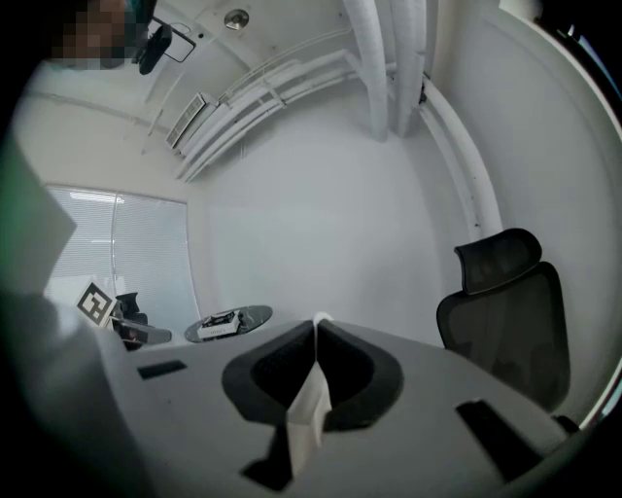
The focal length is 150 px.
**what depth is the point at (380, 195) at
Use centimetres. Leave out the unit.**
112.0

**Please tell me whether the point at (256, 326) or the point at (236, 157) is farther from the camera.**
point at (236, 157)

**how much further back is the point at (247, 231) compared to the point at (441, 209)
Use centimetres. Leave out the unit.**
75.5

